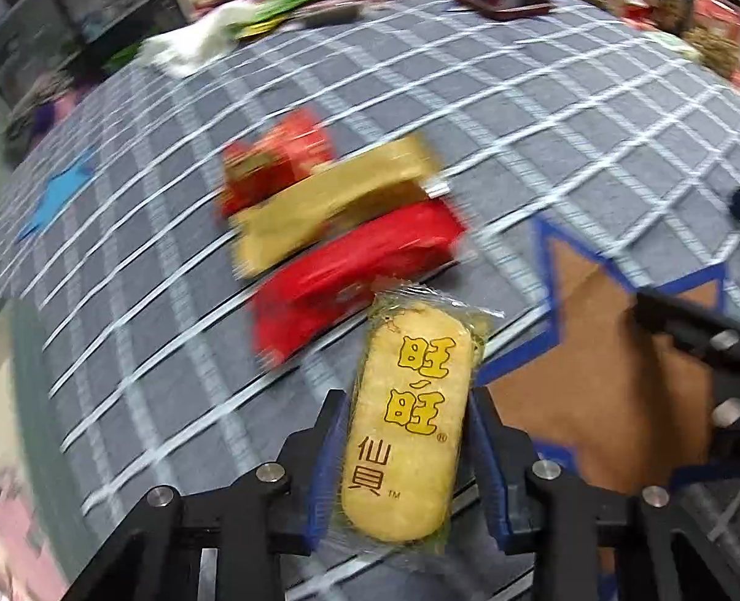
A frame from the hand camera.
how far away is point 508,72 from the camera in this shot Answer: Around 19.6 centimeters
Using depth, how far is point 313,339 from point 250,388? Answer: Around 3.2 centimeters
Seen from the camera, which is farther off, point 313,339 or point 215,499? Answer: Point 313,339
